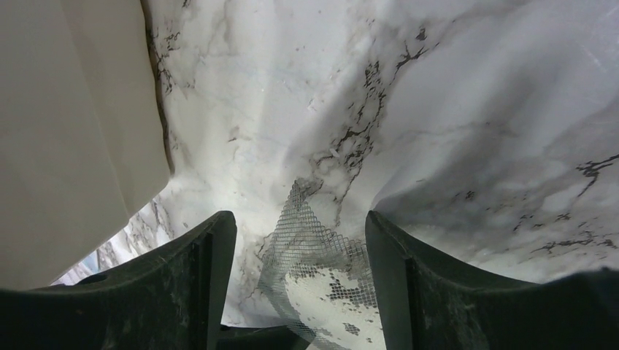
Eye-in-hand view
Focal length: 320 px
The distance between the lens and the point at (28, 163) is 12.8 cm.
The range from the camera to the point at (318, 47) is 12.0 cm.
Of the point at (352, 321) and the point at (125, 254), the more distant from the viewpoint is the point at (125, 254).
